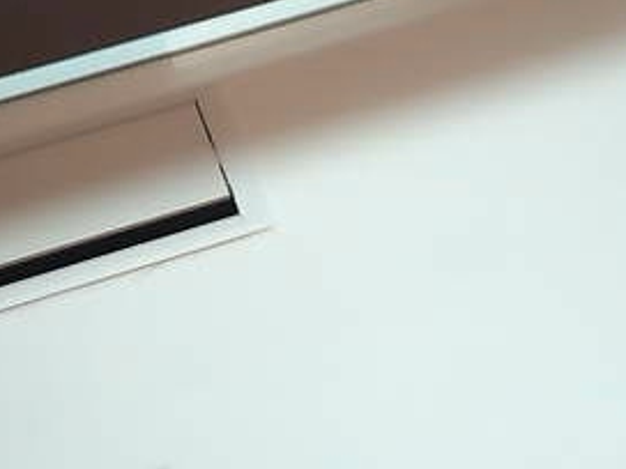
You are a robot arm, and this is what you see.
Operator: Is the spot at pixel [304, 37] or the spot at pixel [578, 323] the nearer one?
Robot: the spot at pixel [578, 323]
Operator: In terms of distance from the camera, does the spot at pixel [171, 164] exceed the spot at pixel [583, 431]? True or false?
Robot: true
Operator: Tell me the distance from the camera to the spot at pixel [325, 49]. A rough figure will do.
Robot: approximately 55 centimetres
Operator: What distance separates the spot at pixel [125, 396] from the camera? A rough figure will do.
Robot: approximately 40 centimetres
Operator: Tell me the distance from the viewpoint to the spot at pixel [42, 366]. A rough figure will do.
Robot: approximately 42 centimetres
